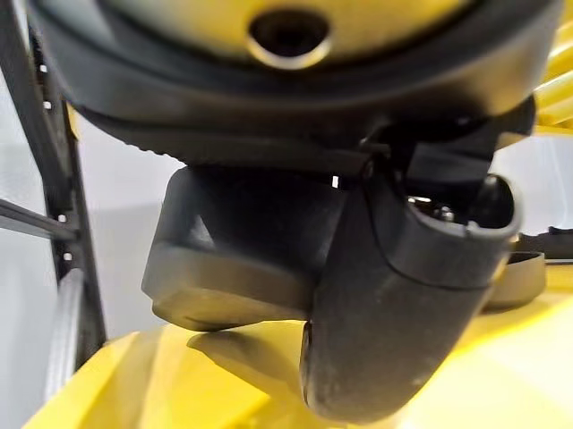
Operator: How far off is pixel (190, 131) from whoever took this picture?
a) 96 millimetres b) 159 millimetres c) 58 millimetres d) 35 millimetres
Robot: c
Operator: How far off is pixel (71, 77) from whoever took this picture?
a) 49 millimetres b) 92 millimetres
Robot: a
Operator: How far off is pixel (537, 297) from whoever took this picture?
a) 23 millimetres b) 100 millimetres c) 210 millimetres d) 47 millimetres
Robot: c
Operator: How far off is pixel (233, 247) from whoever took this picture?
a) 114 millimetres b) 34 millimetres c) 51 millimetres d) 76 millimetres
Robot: d
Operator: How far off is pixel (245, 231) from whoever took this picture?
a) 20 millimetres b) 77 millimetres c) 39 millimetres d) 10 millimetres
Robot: b
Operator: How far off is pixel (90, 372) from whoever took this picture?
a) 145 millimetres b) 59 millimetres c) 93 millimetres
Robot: a
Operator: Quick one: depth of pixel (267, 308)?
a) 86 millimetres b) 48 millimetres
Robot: a
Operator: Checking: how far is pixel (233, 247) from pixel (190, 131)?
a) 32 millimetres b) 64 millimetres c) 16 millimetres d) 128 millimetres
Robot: a
